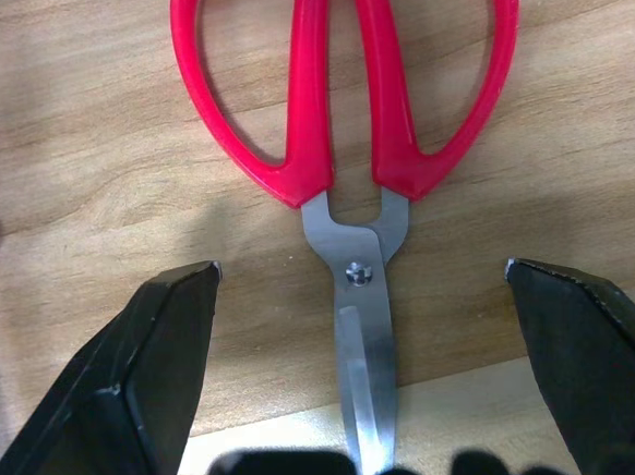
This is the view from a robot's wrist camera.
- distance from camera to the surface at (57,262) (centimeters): 12
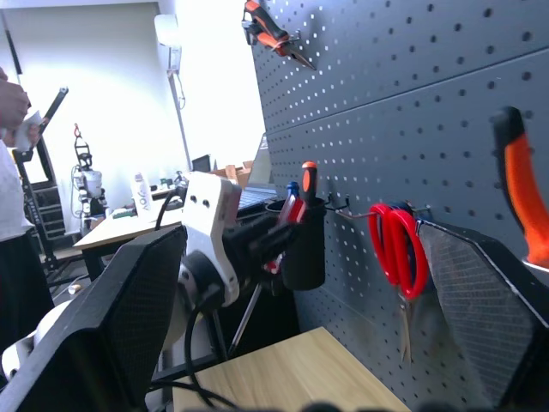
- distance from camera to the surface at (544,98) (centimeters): 20
